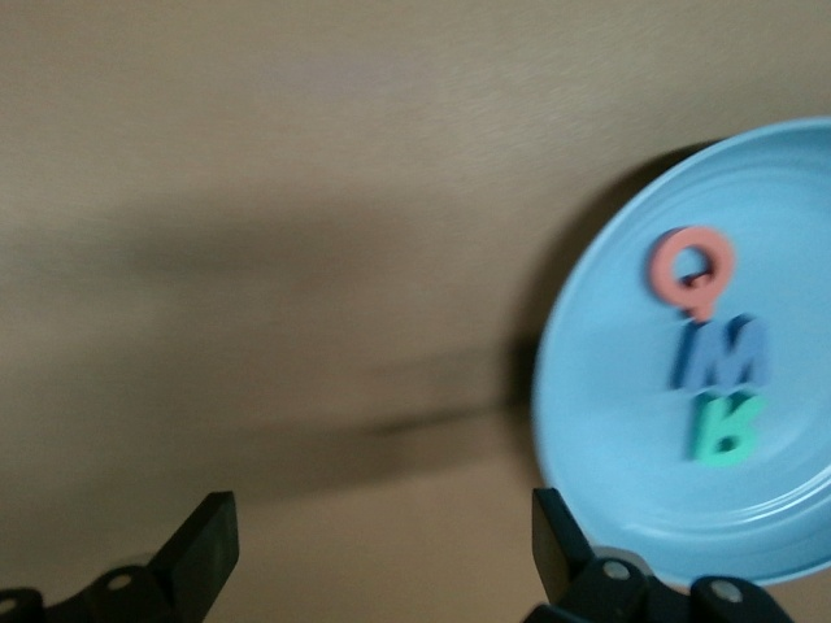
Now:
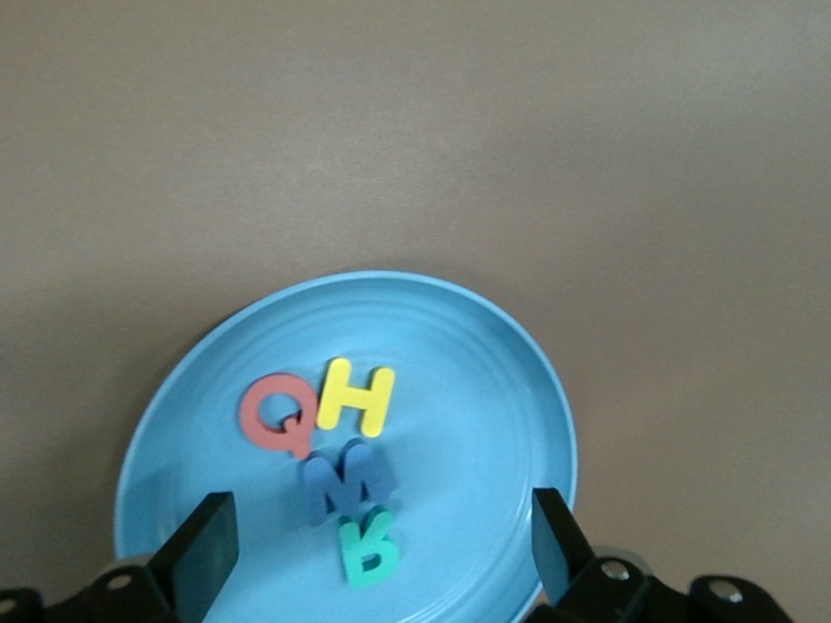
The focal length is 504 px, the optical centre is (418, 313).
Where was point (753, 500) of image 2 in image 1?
out of view
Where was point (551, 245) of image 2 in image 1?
out of view
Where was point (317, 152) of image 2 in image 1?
out of view
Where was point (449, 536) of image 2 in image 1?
[804, 441]
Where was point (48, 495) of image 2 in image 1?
[457, 302]
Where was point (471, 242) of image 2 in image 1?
out of view
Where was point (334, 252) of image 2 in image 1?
[786, 100]
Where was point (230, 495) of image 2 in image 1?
on the gripper
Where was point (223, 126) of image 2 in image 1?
out of view
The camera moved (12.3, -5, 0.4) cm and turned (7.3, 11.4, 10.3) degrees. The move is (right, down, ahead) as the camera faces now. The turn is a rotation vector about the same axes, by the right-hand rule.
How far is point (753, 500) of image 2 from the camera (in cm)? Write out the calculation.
In image 1: out of view, so can't triangulate
Estimated depth: about 31.5 cm
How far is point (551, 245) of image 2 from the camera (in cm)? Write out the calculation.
In image 1: out of view, so can't triangulate
Estimated depth: about 25.3 cm
